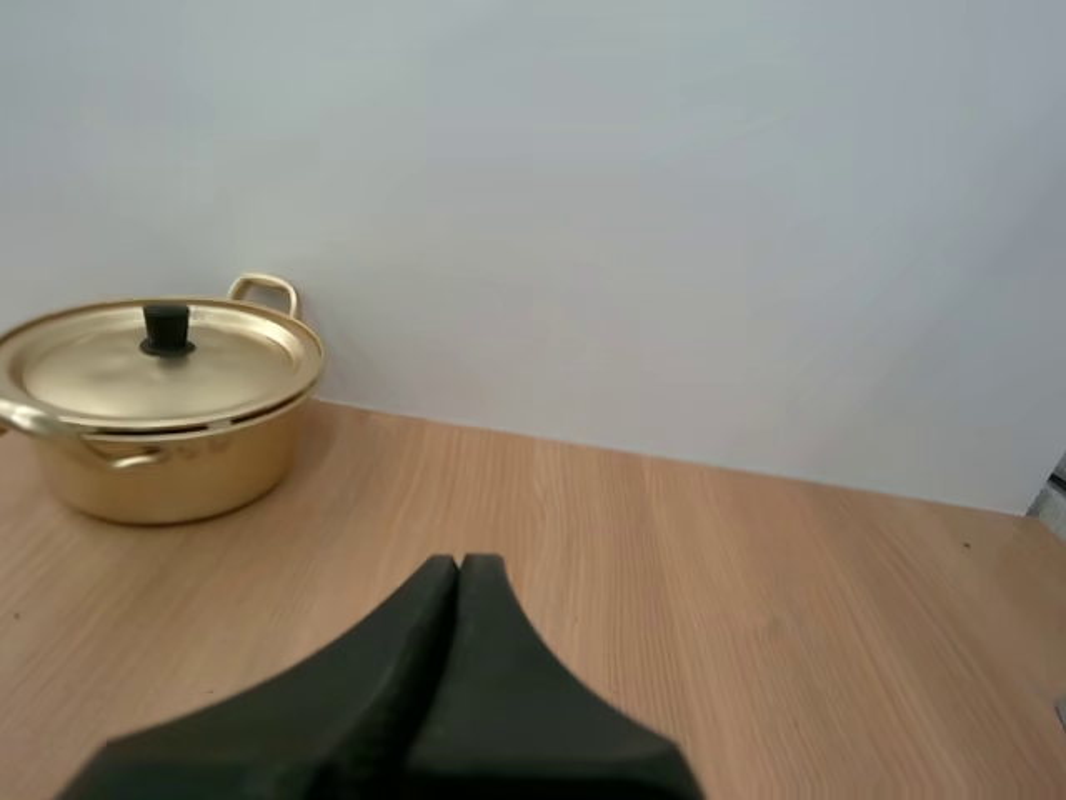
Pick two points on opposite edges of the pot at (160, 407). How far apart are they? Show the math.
Actual size ≈ 12.1 cm
Opposite edges: (144, 301), (187, 520)
Apparent size = √((187 − 144)² + (520 − 301)²) = 223 px
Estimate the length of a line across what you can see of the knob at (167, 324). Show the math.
Actual size ≈ 2.9 cm
Opposite edges: (167, 304), (167, 357)
Apparent size = 357 − 304 = 53 px
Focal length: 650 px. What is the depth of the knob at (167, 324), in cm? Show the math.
Depth = focal length × actual size ÷ apparent size = 650 × 2.9 ÷ 53 = 35.6 cm
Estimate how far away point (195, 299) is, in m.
0.421
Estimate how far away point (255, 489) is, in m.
0.366
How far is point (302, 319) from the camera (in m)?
0.462
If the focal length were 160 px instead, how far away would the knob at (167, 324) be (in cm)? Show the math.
Depth = focal length × actual size ÷ apparent size = 160 × 2.9 ÷ 53 = 8.8 cm
